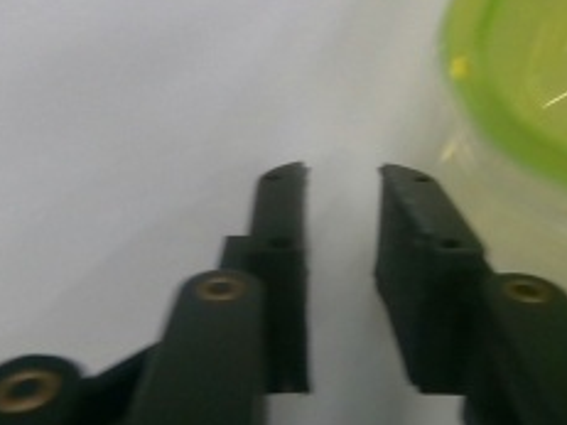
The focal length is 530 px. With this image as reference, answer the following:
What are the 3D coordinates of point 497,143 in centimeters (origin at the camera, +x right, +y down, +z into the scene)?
(5.5, -1.8, 13.6)

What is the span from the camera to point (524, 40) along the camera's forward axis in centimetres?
15.8

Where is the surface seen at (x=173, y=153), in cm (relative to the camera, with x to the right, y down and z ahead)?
(-2.6, -1.4, 13.0)

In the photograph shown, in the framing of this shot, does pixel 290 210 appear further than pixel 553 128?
No

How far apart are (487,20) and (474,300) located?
0.11 metres

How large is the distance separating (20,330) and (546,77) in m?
0.15

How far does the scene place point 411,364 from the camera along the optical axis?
3.31 inches

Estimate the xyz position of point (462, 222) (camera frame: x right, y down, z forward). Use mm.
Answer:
(29, 2, 85)

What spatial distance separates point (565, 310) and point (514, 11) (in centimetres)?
12.6

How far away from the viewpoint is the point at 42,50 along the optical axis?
0.14 metres

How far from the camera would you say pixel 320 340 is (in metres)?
0.12

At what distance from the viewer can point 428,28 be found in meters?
0.15

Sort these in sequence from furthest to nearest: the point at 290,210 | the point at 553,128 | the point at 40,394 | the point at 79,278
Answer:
the point at 553,128
the point at 79,278
the point at 290,210
the point at 40,394

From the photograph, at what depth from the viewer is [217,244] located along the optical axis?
121 mm

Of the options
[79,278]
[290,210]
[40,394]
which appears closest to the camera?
[40,394]

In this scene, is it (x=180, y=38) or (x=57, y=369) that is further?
(x=180, y=38)

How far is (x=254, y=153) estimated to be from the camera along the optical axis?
5.19 inches

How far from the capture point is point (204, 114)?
5.31 inches

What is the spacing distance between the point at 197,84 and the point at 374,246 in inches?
2.40

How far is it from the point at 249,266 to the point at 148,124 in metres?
0.07

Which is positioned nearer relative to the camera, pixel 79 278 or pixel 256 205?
pixel 256 205

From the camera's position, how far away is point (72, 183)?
12.4cm

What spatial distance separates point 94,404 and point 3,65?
0.337 ft
